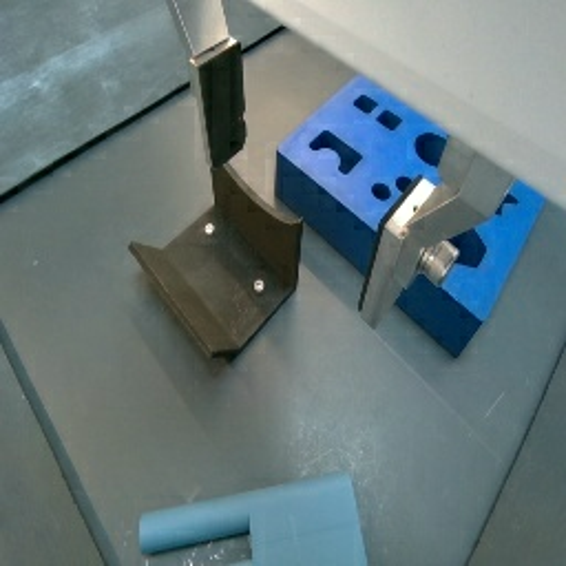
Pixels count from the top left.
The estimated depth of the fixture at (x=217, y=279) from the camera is 34 cm.
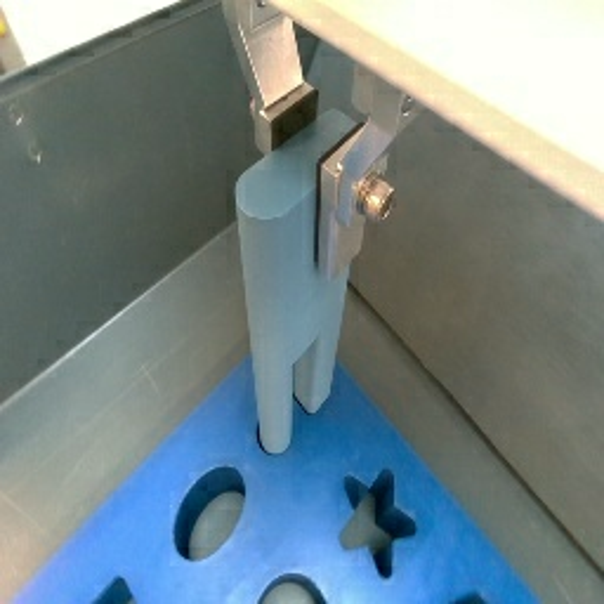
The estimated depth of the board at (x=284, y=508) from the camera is 22 cm.
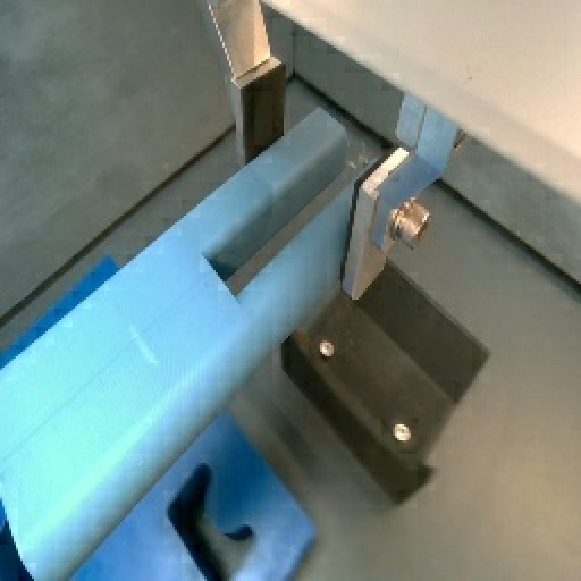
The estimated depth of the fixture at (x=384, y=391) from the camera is 28 cm.
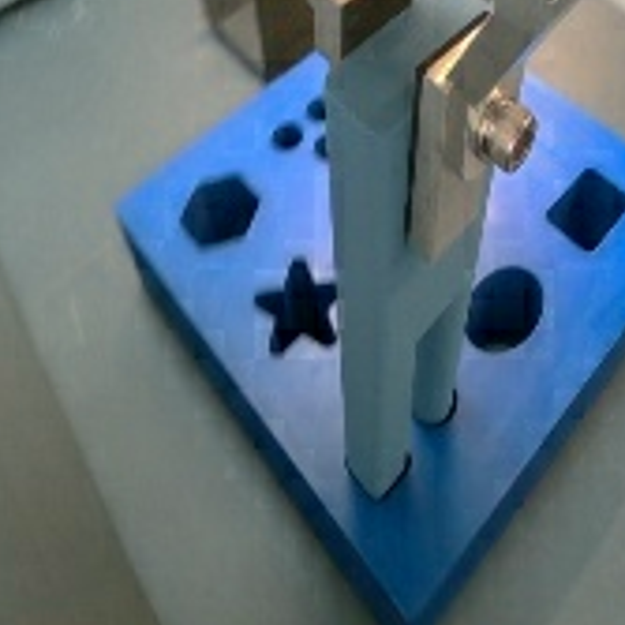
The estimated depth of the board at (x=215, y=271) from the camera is 30 cm.
